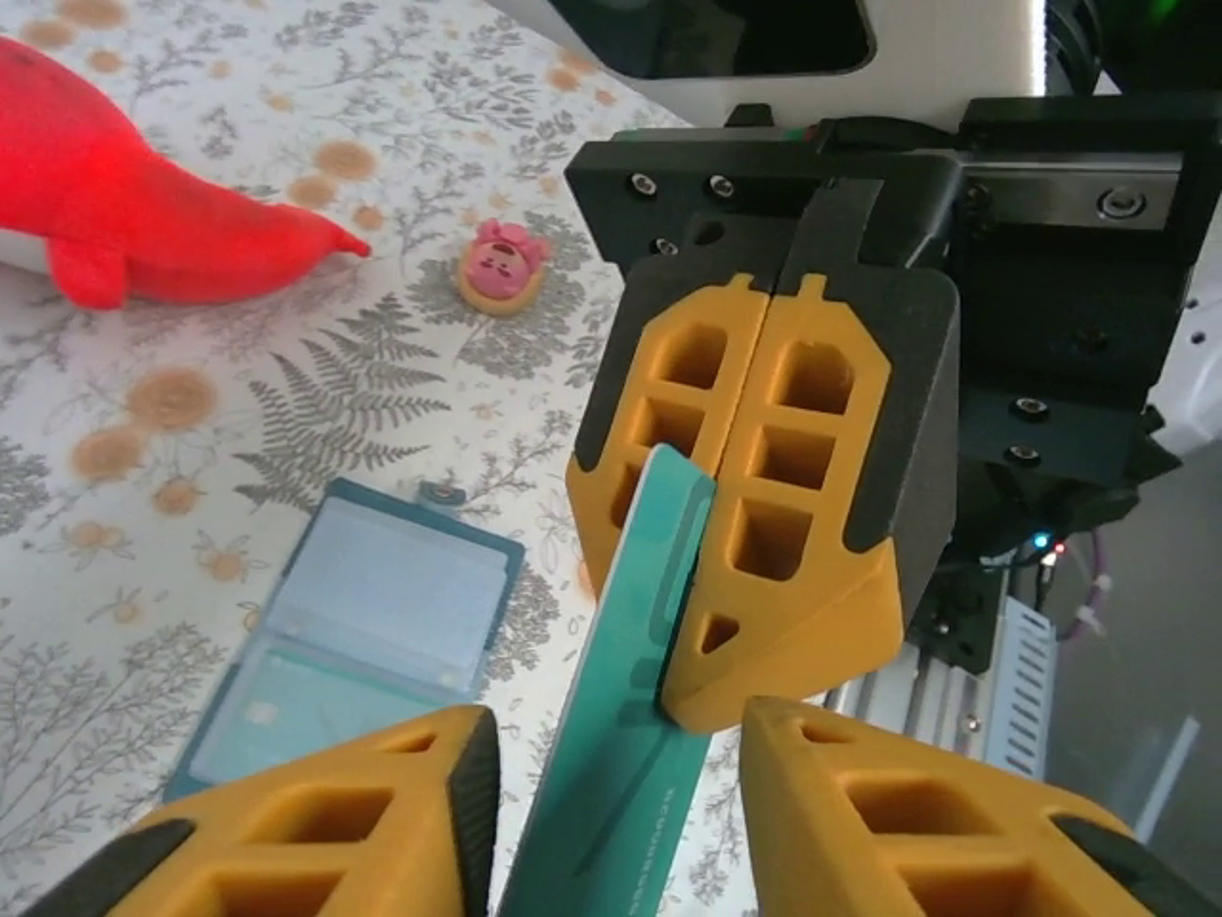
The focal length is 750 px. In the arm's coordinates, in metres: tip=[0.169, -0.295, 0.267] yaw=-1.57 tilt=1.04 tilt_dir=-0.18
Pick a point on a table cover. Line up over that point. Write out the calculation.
Table cover: pixel (287, 411)
Spot straight below the gripper: (611, 744)
Gap right in the picture ≈ -0.102 m
Gap up in the picture ≈ 0.215 m
Picture right, in the arm's axes = (cos(yaw), sin(yaw)) = (cos(-1.57), sin(-1.57)) = (0.001, -1.000)
Picture up, in the arm's axes = (-sin(yaw), cos(yaw)) = (1.000, 0.001)
Move = gap right * picture right + gap up * picture up = -0.102 * (0.001, -1.000) + 0.215 * (1.000, 0.001) = (0.215, 0.102) m
Target = tip + move = (0.169, -0.295) + (0.215, 0.102) = (0.384, -0.193) m
Length of the move = sqrt(0.215^2 + 0.102^2) = 0.238 m
Lined up to begin with (within 0.02 m)? 0.238 >= 0.02, so no
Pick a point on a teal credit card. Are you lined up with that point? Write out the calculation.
Teal credit card: pixel (632, 650)
Spot straight below the gripper: (611, 744)
Gap right in the picture ≈ 0.002 m
Gap up in the picture ≈ 0.011 m
Picture right, in the arm's axes = (cos(yaw), sin(yaw)) = (cos(-1.57), sin(-1.57)) = (0.001, -1.000)
Picture up, in the arm's axes = (-sin(yaw), cos(yaw)) = (1.000, 0.001)
Move = gap right * picture right + gap up * picture up = 0.002 * (0.001, -1.000) + 0.011 * (1.000, 0.001) = (0.011, -0.002) m
Target = tip + move = (0.169, -0.295) + (0.011, -0.002) = (0.180, -0.297) m
Length of the move = sqrt(0.011^2 + (-0.002)^2) = 0.011 m
Lined up (within 0.02 m)? 0.011 < 0.02, so yes
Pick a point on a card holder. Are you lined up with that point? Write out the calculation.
Card holder: pixel (363, 612)
Spot straight below the gripper: (611, 744)
Gap right in the picture ≈ -0.045 m
Gap up in the picture ≈ 0.107 m
Picture right, in the arm's axes = (cos(yaw), sin(yaw)) = (cos(-1.57), sin(-1.57)) = (0.001, -1.000)
Picture up, in the arm's axes = (-sin(yaw), cos(yaw)) = (1.000, 0.001)
Move = gap right * picture right + gap up * picture up = -0.045 * (0.001, -1.000) + 0.107 * (1.000, 0.001) = (0.107, 0.045) m
Target = tip + move = (0.169, -0.295) + (0.107, 0.045) = (0.276, -0.250) m
Length of the move = sqrt(0.107^2 + 0.045^2) = 0.116 m
Lined up (within 0.02 m)? 0.116 >= 0.02, so no
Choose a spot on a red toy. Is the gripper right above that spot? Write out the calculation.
Red toy: pixel (134, 182)
Spot straight below the gripper: (611, 744)
Gap right in the picture ≈ -0.183 m
Gap up in the picture ≈ 0.285 m
Picture right, in the arm's axes = (cos(yaw), sin(yaw)) = (cos(-1.57), sin(-1.57)) = (0.001, -1.000)
Picture up, in the arm's axes = (-sin(yaw), cos(yaw)) = (1.000, 0.001)
Move = gap right * picture right + gap up * picture up = -0.183 * (0.001, -1.000) + 0.285 * (1.000, 0.001) = (0.285, 0.183) m
Target = tip + move = (0.169, -0.295) + (0.285, 0.183) = (0.454, -0.112) m
Length of the move = sqrt(0.285^2 + 0.183^2) = 0.339 m
Lined up (within 0.02 m)? 0.339 >= 0.02, so no
